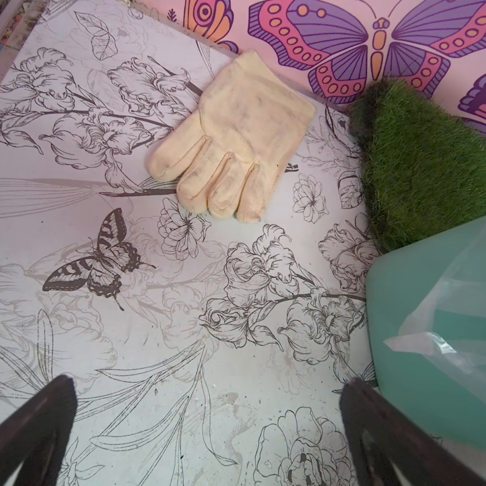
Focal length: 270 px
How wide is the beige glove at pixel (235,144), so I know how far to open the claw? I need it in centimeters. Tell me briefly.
Probably around 12 cm.

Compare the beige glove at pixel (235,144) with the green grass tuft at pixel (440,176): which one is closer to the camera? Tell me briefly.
The beige glove, I think.

